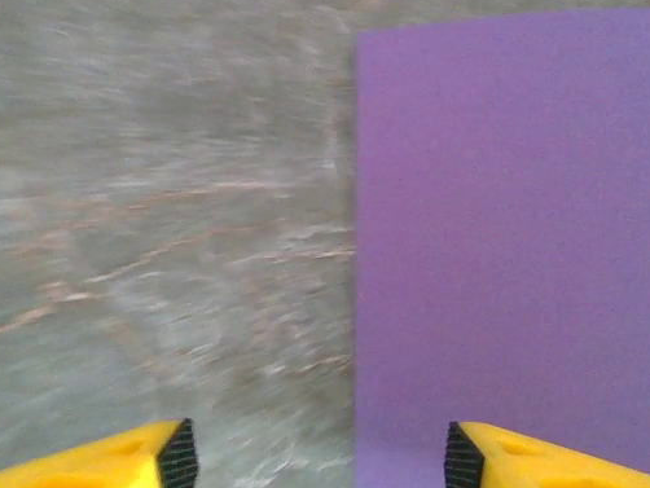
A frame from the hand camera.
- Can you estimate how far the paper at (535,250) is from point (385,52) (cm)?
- 7.0 cm.
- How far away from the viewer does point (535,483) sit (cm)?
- 6.8 cm.
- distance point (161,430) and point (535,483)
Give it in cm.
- 5.8 cm.
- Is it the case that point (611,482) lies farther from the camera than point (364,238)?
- Nope.
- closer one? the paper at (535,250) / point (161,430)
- Point (161,430).
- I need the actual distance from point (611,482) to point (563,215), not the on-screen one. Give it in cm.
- 8.5 cm.
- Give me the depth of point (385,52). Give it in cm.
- 14.7 cm.
